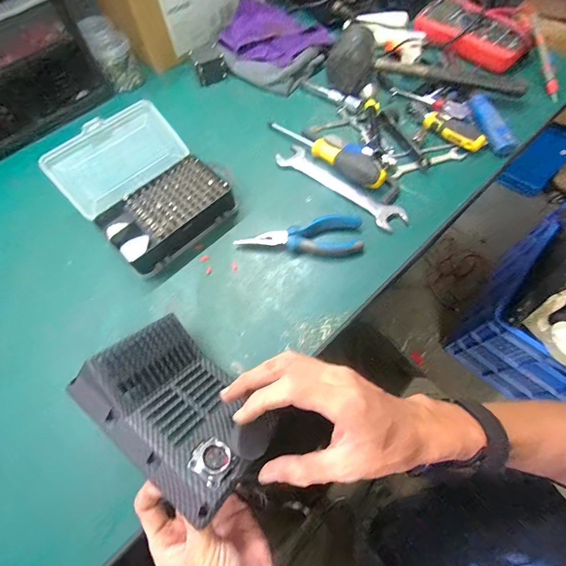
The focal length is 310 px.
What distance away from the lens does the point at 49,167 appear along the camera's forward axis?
37.4cm

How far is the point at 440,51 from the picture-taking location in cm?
50.0

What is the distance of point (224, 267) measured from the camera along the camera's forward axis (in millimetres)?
390

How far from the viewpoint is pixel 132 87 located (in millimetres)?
548

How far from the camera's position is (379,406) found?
0.237 metres

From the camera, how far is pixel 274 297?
368 mm

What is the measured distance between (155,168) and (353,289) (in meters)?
0.310

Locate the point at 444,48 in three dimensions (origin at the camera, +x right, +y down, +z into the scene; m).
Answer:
(0.263, -0.382, 0.504)

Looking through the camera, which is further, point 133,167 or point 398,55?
point 398,55

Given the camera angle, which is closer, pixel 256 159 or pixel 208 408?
pixel 208 408

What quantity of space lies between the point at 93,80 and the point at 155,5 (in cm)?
15.4

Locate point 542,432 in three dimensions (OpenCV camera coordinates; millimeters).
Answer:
(254, 146, 303)

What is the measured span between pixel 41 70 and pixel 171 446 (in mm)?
570

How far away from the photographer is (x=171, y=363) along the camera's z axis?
28.9cm

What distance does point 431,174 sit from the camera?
17.14 inches

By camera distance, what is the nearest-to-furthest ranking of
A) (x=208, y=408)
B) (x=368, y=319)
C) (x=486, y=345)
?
(x=208, y=408), (x=486, y=345), (x=368, y=319)

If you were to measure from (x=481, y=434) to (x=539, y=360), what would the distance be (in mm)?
689

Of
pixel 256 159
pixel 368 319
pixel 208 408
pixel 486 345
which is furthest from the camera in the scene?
pixel 368 319

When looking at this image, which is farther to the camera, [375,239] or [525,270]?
[525,270]

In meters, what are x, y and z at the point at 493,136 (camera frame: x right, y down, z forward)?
(0.298, -0.207, 0.437)

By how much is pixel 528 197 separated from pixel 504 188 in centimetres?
9.3

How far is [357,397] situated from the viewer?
0.749ft

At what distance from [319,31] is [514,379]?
1.012 m
